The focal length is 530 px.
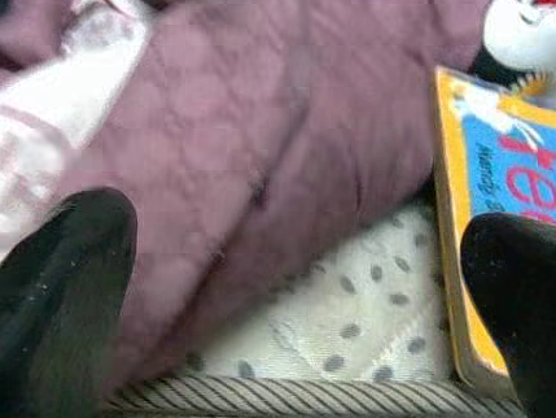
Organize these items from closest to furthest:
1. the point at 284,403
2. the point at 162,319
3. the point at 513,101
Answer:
1. the point at 162,319
2. the point at 284,403
3. the point at 513,101

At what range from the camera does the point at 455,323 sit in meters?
0.189

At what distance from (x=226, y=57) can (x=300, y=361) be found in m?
0.103

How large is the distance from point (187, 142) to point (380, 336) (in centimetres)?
10.8

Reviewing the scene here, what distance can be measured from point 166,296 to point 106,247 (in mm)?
36

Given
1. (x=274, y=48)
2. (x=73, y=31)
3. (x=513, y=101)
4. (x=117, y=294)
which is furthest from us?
(x=513, y=101)

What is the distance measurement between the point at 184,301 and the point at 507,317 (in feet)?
0.221

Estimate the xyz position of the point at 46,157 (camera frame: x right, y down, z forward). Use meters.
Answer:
(-0.058, -0.013, 0.132)

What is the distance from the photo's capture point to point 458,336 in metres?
0.185

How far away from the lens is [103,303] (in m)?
0.083

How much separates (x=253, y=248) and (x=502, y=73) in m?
0.200

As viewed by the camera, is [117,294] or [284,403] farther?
[284,403]

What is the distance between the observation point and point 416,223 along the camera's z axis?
226 mm

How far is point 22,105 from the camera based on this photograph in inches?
5.52

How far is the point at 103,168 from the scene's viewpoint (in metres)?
0.123

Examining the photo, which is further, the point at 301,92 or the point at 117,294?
the point at 301,92

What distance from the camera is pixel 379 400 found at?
176mm

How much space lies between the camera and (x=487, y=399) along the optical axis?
0.179 m

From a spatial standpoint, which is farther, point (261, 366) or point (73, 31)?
point (73, 31)

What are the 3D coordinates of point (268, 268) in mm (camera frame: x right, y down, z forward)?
(-2, 16, 150)

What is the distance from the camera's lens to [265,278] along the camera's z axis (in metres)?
0.152

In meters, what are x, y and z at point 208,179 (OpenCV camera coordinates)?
(-0.016, -0.007, 0.124)

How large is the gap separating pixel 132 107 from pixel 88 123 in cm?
1.7
